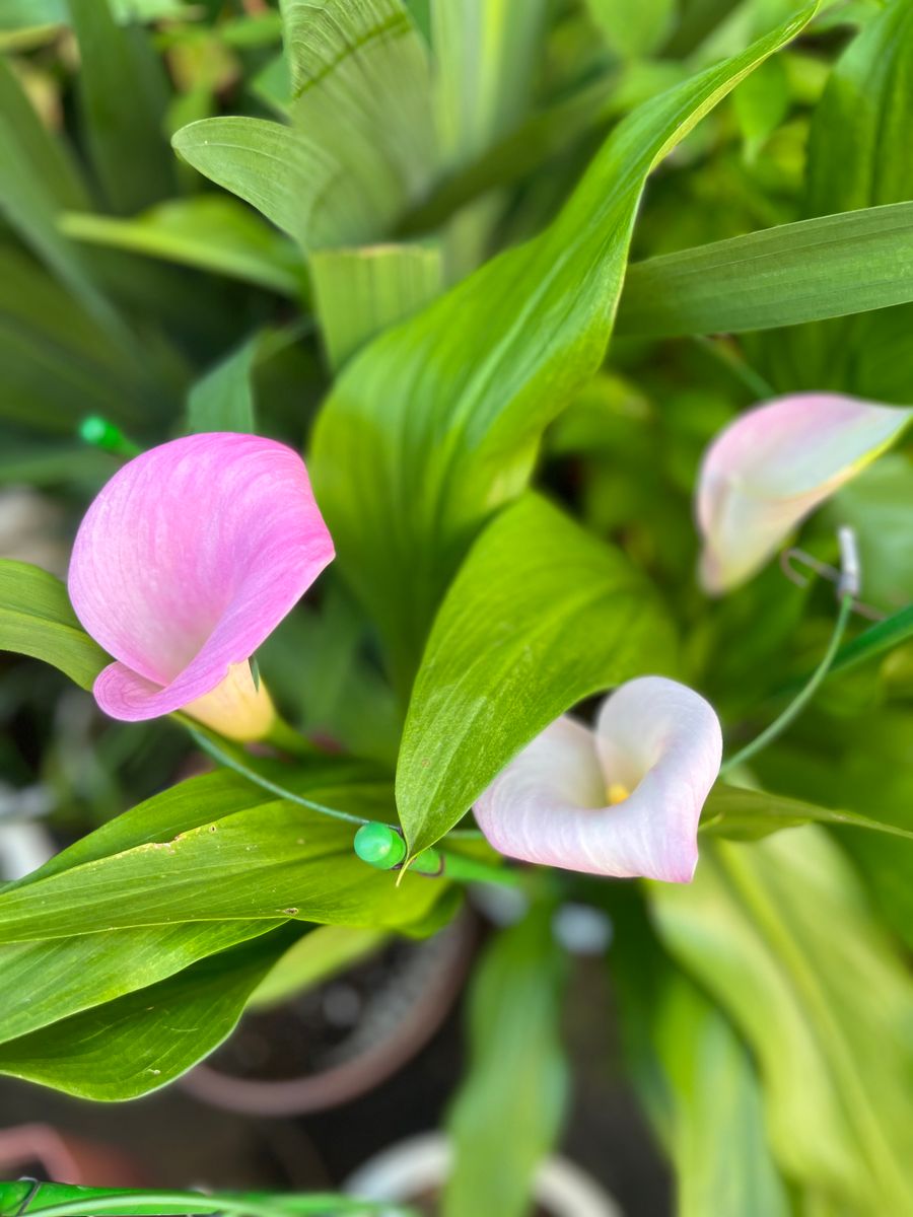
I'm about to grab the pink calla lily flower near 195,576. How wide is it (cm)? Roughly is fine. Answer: The estimated width of the pink calla lily flower near 195,576 is 7cm.
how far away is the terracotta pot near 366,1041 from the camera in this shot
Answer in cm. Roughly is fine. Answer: From the lens, the terracotta pot near 366,1041 is about 66cm away.
